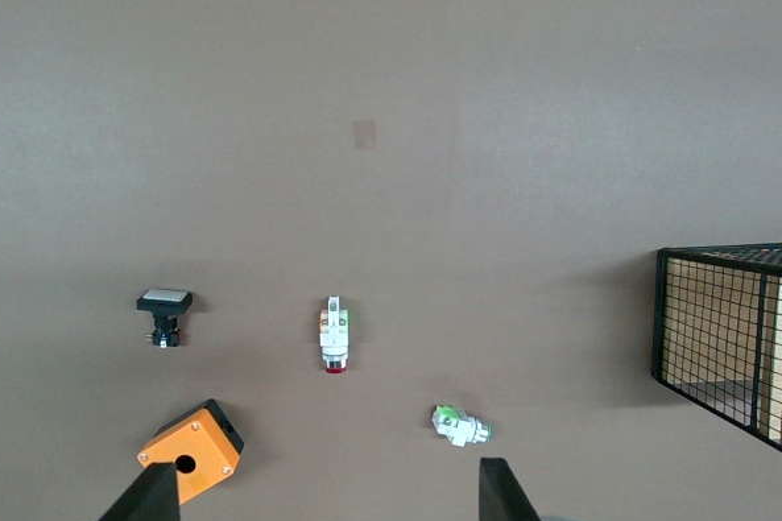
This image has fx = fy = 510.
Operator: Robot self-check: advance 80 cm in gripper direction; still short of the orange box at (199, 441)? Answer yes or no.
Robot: No.
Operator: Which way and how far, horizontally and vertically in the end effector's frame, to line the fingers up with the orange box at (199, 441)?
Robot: It's 16.1 cm left and 13.8 cm down in the gripper's frame.
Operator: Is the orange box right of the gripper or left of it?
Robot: Going by the photo, left.
